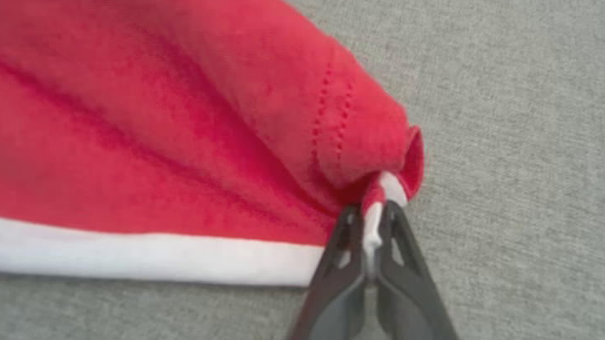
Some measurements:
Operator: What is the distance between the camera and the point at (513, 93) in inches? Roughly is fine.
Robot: 6 inches
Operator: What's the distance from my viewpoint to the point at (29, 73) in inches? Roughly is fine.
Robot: 5 inches
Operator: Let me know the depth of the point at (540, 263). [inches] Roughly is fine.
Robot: 4 inches
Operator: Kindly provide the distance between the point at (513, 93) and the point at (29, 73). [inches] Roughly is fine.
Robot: 6 inches
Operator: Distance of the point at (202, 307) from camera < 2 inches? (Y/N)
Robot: N
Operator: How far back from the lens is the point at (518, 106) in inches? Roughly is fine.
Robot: 5 inches
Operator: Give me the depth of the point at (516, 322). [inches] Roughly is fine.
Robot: 4 inches
